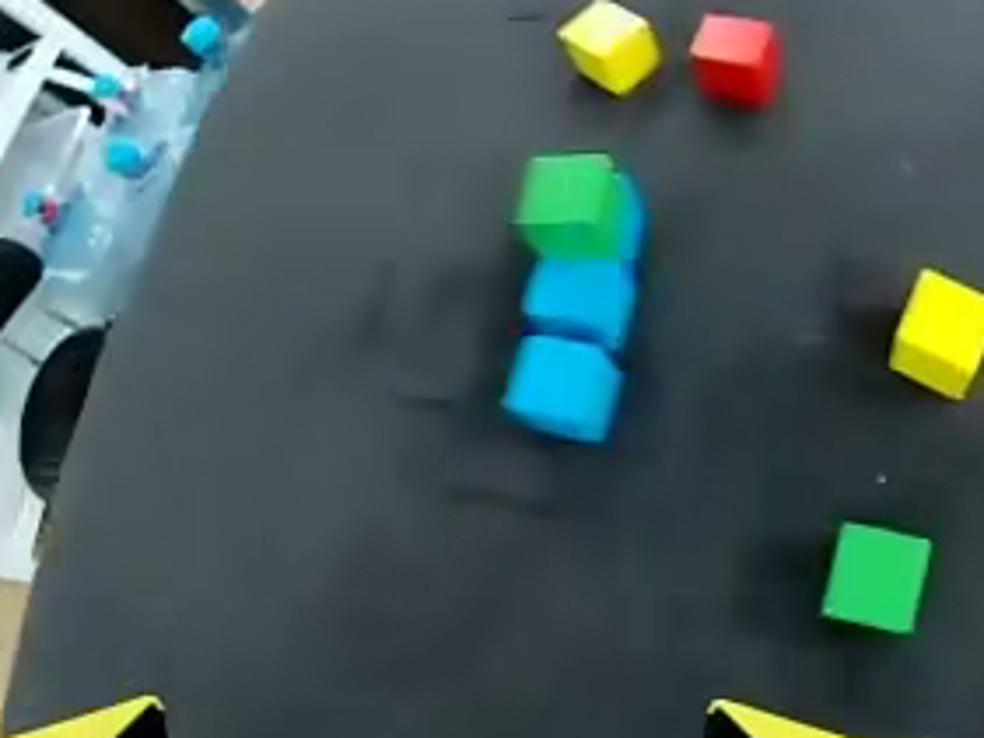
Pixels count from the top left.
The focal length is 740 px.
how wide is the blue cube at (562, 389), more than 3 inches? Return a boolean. false
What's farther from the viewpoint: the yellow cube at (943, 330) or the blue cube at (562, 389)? the blue cube
